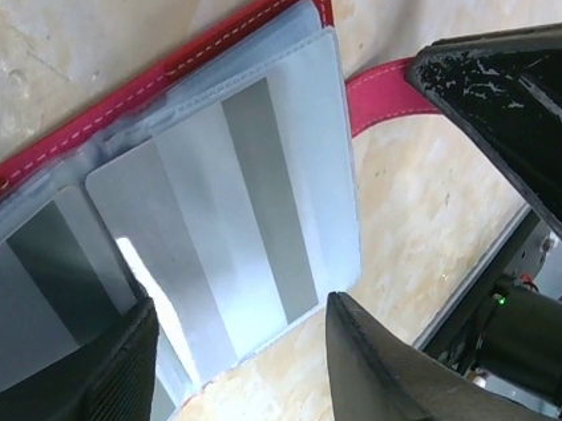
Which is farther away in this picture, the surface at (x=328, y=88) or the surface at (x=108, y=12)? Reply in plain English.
It's the surface at (x=328, y=88).
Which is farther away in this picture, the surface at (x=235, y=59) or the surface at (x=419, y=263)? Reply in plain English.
It's the surface at (x=419, y=263).
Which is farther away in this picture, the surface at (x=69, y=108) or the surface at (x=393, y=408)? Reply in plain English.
It's the surface at (x=69, y=108).
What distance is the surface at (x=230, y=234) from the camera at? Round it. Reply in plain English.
That's 16 cm.
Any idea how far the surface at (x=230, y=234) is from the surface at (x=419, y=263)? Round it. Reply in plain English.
Roughly 17 cm in a straight line.
